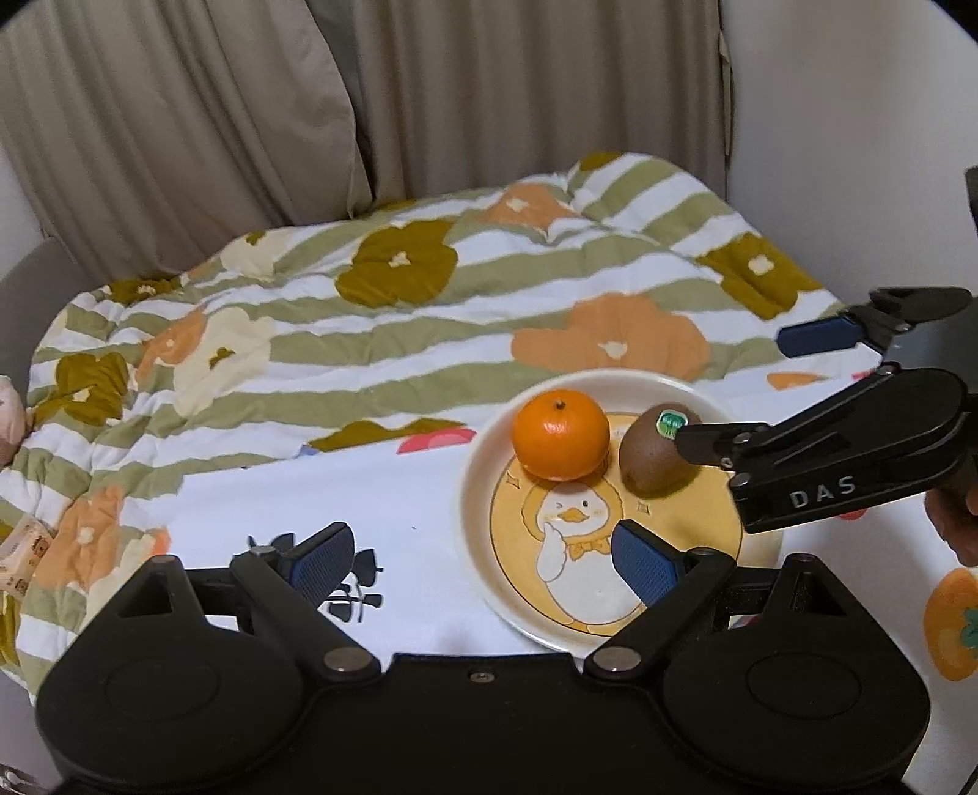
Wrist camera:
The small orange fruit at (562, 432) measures 6 cm across.
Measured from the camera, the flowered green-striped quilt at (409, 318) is 75 cm away.
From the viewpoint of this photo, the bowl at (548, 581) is 25 cm away.
